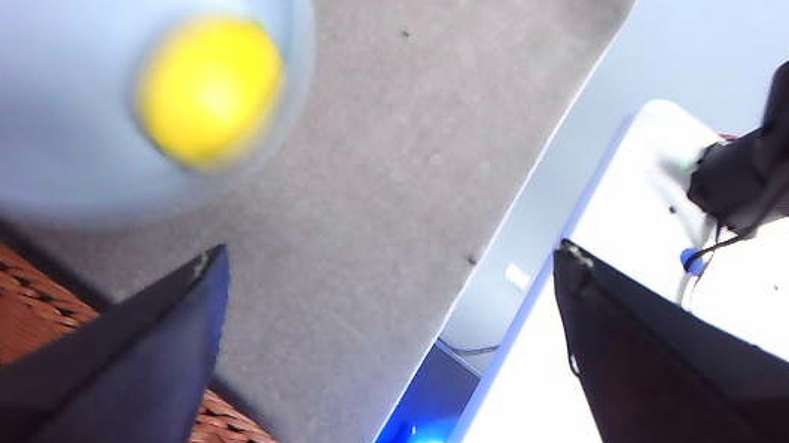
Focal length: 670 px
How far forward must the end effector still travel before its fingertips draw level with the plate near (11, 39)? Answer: Still 7.0 in.
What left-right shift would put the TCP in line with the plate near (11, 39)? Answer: 6.6 in to the left or so.
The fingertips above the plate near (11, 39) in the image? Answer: No.
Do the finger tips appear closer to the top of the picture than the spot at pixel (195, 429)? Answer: Yes.
